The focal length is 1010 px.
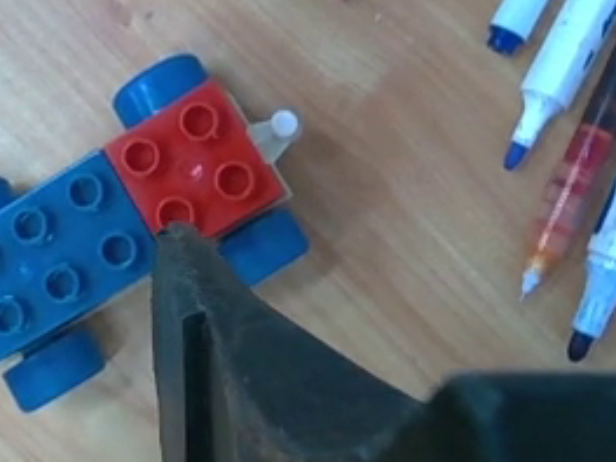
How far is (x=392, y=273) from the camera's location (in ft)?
0.924

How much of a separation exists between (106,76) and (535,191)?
120 mm

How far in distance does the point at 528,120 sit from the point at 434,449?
240 mm

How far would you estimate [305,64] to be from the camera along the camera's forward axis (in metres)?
0.281

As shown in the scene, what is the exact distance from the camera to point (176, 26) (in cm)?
28.3

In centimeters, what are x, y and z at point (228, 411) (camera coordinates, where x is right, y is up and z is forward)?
(-0.6, -1.4, 7.9)

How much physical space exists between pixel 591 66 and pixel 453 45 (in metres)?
0.034

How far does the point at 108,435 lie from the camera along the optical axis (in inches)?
11.25

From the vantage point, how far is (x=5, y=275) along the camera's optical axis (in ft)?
0.780

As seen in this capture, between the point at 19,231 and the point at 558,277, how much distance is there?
139mm

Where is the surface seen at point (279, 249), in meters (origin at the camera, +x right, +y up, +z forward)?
(-0.008, -0.004, 0.263)

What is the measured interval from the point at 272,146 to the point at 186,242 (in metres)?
0.132

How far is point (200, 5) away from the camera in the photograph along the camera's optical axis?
28.2 cm

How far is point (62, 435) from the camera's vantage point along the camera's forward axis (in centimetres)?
28.6

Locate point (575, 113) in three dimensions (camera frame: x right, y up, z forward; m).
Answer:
(0.067, 0.031, 0.279)

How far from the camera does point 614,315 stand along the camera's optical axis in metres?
0.279

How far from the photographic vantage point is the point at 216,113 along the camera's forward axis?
9.18 inches

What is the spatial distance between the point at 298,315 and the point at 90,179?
0.077 meters
